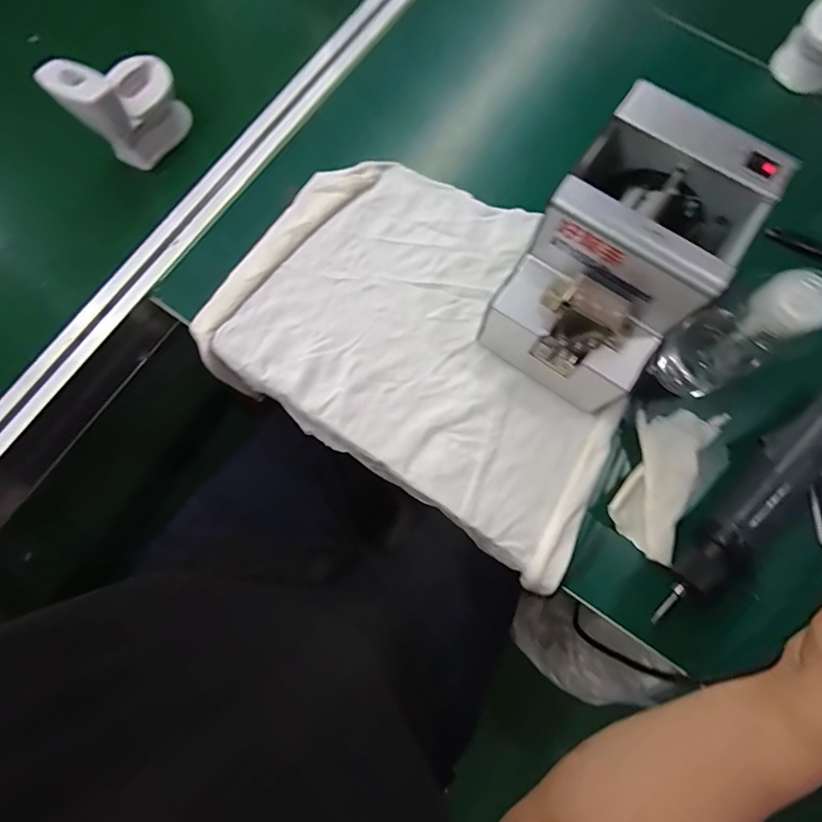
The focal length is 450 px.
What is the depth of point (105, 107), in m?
0.416
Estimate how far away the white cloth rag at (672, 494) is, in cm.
38.4
